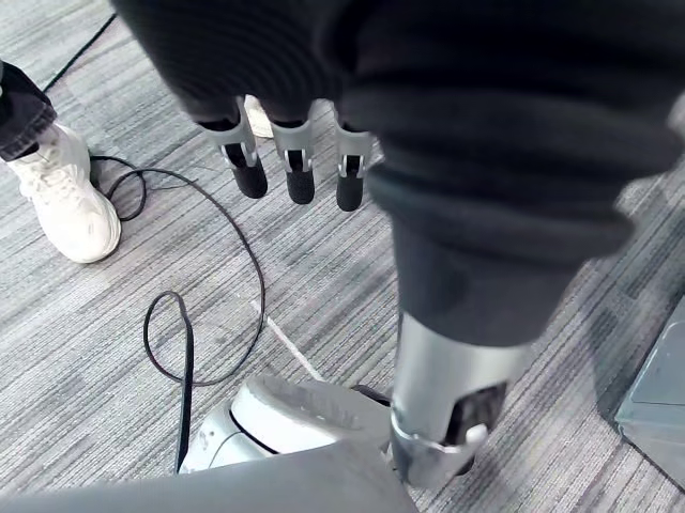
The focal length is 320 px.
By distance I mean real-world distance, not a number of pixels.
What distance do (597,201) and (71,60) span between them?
36.88 inches

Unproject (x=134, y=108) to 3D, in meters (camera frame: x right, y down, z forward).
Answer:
(-0.412, -0.304, 0.620)

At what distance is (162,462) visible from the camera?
17.26 inches

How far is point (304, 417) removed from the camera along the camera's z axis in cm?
15.9

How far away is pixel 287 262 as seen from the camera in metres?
0.525

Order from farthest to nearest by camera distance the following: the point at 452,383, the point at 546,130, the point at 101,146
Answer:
the point at 101,146 > the point at 452,383 > the point at 546,130

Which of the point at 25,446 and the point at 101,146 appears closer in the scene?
the point at 25,446

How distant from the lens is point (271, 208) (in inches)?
21.85

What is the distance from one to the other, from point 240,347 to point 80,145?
431 mm

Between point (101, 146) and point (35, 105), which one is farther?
point (101, 146)

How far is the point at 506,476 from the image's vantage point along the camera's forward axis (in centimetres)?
43.0

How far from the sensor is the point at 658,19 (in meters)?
0.051

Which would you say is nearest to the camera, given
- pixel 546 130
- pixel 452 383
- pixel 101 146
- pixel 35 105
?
pixel 546 130

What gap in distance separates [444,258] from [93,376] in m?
0.591

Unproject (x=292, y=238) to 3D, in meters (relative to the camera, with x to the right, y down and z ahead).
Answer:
(-0.096, -0.047, 0.538)

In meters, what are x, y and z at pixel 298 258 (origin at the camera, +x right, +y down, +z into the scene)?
(-0.085, -0.014, 0.528)

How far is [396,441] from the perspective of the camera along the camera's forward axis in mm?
123

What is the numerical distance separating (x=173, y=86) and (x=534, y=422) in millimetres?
546

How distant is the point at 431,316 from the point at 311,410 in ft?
0.417

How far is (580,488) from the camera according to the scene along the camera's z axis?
42.5cm

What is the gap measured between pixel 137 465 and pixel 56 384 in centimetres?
17.5

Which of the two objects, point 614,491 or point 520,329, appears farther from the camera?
point 614,491

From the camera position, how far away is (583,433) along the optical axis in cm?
44.7
